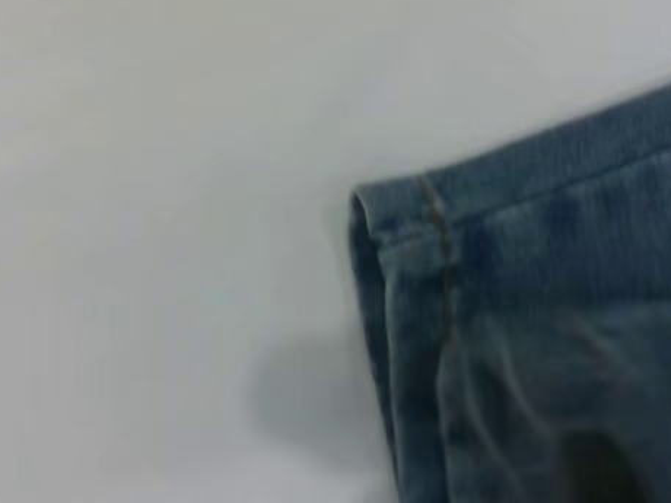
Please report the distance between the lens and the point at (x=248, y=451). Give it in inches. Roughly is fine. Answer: Approximately 7 inches
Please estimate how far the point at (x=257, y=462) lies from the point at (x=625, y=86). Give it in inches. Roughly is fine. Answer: Approximately 4 inches
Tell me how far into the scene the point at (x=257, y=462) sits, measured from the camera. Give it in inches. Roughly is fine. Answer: Approximately 7 inches
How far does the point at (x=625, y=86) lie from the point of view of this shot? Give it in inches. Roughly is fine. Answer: Approximately 7 inches
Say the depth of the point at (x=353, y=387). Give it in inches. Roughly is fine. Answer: Approximately 7 inches
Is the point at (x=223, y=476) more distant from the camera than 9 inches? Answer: No
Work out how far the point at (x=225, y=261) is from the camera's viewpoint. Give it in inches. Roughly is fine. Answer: Approximately 7 inches
